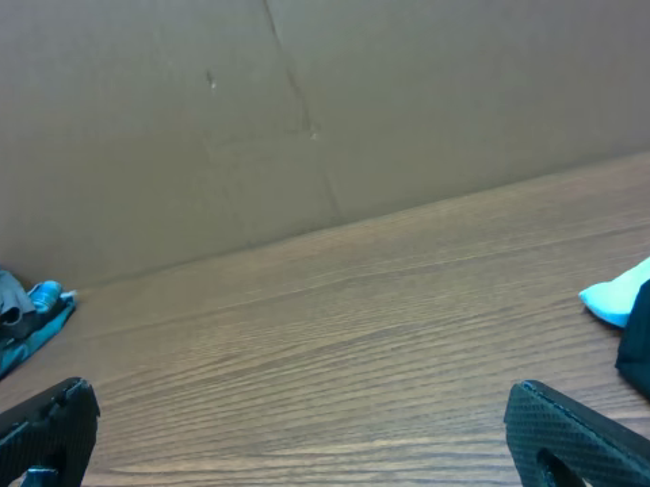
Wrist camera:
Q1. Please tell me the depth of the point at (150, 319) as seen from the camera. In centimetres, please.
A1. About 57.3 centimetres from the camera.

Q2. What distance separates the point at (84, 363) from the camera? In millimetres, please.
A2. Depth: 523 millimetres.

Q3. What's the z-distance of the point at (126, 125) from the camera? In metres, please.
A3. Approximately 0.604 metres.

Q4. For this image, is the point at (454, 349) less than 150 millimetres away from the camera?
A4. No.

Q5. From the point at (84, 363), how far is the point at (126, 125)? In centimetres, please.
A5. That's roughly 32.6 centimetres.

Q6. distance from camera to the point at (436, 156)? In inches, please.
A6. Roughly 24.0 inches.

